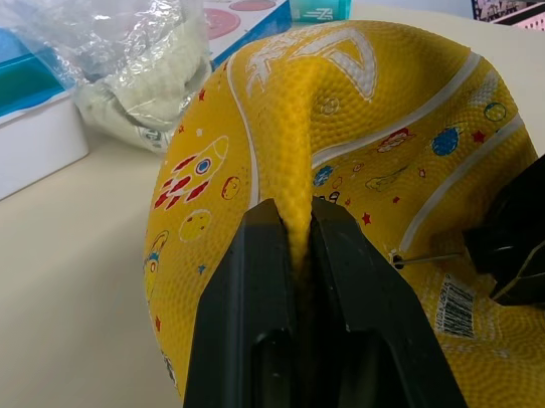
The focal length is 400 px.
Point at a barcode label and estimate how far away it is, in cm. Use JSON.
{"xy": [455, 315], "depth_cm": 14.8}
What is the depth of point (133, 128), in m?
0.329
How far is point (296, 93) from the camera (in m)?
0.090
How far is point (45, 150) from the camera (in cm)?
31.8
